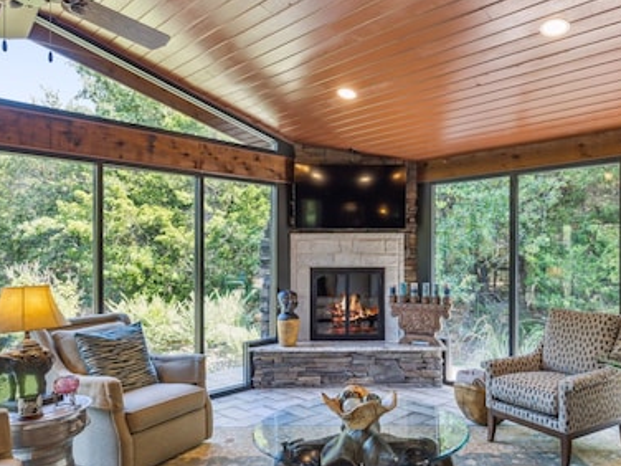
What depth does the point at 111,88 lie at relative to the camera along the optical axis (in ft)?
15.1

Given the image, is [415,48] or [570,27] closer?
[570,27]

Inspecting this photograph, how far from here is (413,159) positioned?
5.77 m

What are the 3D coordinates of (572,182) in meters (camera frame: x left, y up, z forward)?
(-2.55, 0.49, 4.62)

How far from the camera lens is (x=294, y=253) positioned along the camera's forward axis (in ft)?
18.6

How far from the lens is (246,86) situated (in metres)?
4.52

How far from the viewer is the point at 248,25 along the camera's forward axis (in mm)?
3450

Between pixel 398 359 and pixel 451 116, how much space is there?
2.58m

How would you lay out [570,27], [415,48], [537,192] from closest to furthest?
[570,27], [415,48], [537,192]

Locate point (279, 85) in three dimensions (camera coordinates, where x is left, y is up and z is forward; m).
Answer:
(0.24, 1.25, 4.27)

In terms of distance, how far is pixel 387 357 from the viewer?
5249 millimetres

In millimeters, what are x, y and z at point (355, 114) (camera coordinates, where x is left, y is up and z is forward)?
(-435, 1082, 4575)

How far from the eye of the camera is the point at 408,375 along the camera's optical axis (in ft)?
17.2

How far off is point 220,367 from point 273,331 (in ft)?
2.30

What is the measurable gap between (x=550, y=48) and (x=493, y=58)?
360 millimetres

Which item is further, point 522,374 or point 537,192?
point 537,192

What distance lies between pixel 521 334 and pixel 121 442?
378 cm

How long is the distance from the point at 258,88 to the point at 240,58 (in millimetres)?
503

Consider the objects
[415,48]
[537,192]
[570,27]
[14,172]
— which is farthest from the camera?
[537,192]

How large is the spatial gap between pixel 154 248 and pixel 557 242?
3.87 meters

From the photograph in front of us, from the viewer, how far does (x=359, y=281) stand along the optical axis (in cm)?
577

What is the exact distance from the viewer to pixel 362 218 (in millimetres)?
5621

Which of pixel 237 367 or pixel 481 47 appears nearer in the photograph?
pixel 481 47
